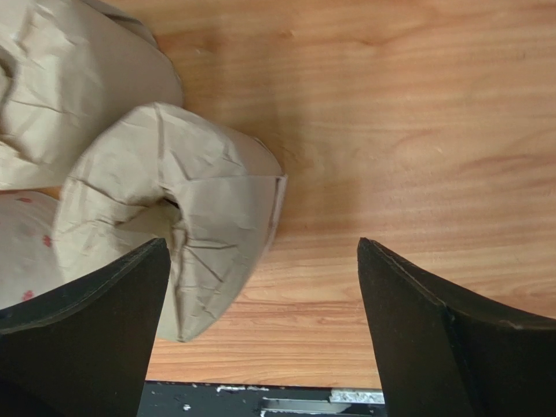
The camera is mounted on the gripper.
is point (x=75, y=73) further away than 200 mm from cam
1: No 2: Yes
1
Give me the range from the camera to point (x=337, y=29).
1: 251 mm 2: 544 mm
1
Work out how far point (x=126, y=276) is from the camera's viewpoint.
1: 74 mm 2: 105 mm
2
Judging by depth only, is point (x=443, y=242) nearer to the viewer than point (x=148, y=247)?
1: Yes 2: No
2
